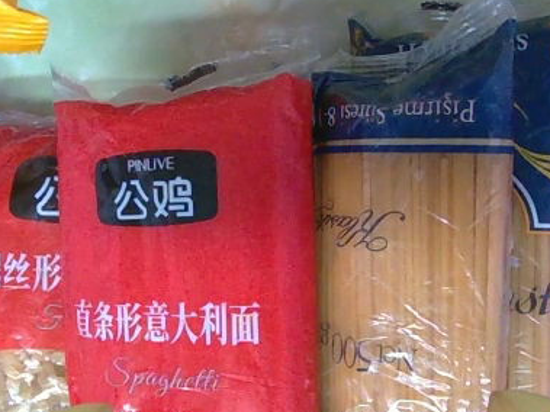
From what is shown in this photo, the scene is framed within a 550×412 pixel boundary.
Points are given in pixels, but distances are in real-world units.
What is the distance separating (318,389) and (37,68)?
181mm

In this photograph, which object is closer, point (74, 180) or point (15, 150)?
point (74, 180)

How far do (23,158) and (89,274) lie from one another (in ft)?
0.213

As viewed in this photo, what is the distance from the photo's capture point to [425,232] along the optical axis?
0.495ft

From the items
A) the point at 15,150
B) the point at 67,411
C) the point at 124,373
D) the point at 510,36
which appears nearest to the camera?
the point at 67,411

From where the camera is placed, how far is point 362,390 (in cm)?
15.9

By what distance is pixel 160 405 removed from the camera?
0.162 m

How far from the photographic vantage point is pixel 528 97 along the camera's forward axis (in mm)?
165

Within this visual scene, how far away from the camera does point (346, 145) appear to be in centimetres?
16.1

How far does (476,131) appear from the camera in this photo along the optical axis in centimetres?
14.5

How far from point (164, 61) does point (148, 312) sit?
113 millimetres

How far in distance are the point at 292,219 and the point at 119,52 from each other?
12.6 cm

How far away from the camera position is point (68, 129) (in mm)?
176

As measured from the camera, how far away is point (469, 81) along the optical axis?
0.478 ft

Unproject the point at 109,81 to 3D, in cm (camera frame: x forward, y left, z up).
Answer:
(23.6, 6.9, 5.2)

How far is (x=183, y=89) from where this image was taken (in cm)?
16.3

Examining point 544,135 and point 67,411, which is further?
point 544,135

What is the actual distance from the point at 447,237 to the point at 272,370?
59 mm

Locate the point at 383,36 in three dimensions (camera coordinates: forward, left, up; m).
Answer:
(0.208, -0.040, 0.063)

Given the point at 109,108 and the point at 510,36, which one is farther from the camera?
the point at 109,108

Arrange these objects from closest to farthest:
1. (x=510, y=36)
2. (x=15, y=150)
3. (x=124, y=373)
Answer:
(x=510, y=36) < (x=124, y=373) < (x=15, y=150)

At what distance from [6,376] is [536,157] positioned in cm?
19.7

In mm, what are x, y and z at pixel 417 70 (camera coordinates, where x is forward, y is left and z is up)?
(159, -40, 39)
